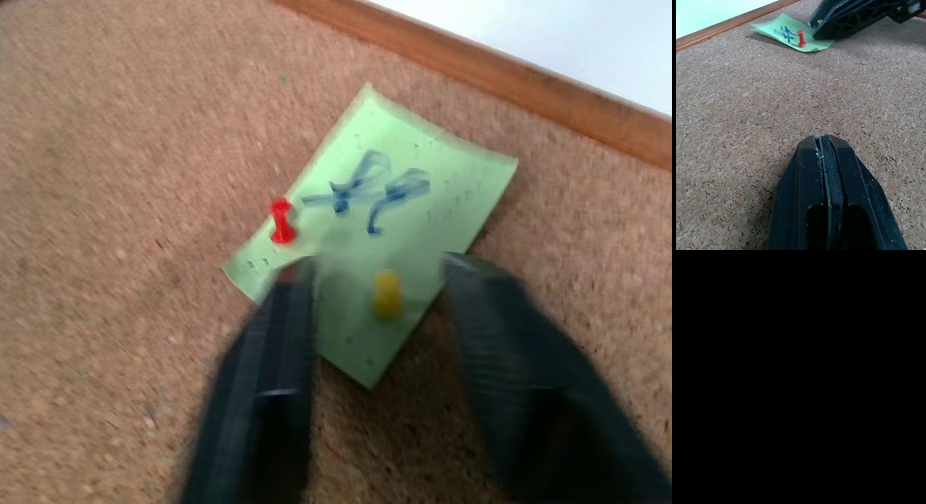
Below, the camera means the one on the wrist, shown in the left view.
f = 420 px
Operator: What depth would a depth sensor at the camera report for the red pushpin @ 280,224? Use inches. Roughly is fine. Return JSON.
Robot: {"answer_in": 4}
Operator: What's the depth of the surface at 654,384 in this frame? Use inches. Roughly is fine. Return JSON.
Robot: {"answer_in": 4}
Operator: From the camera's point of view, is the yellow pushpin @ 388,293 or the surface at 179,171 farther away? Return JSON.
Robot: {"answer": "surface at 179,171"}
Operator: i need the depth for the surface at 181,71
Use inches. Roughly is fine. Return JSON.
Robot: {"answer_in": 6}
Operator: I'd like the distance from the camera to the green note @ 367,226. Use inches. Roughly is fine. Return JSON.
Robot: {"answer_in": 5}
